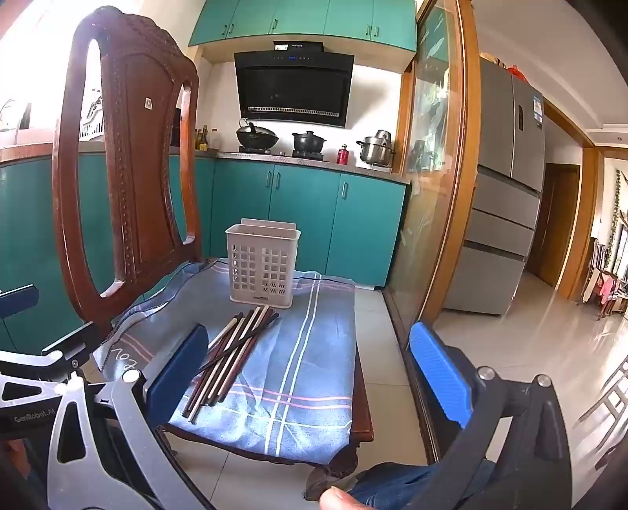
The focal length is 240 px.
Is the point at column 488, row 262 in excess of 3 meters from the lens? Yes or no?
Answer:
no
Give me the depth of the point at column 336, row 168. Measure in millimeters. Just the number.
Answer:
1402
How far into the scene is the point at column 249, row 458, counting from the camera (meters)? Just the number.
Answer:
0.221
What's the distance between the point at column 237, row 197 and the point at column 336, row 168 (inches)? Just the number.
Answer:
26.3
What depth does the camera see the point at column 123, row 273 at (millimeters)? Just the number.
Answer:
307
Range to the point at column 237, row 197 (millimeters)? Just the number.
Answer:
1511
